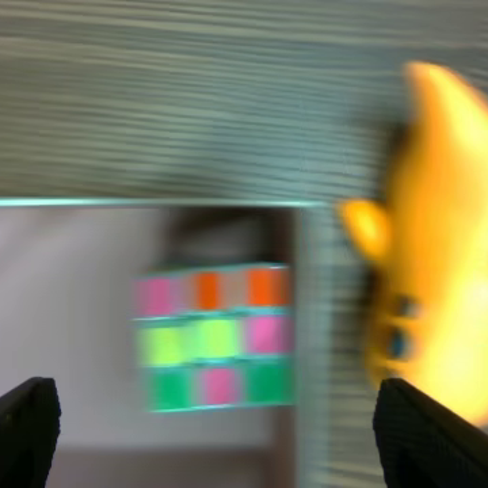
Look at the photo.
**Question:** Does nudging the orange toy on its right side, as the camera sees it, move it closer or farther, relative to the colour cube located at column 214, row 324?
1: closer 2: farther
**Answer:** 1

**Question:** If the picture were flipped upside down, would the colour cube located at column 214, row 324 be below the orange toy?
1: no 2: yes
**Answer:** 1

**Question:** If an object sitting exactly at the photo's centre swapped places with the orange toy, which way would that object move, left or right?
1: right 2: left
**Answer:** 1

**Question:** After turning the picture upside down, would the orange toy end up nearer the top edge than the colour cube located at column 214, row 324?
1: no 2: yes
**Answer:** 1

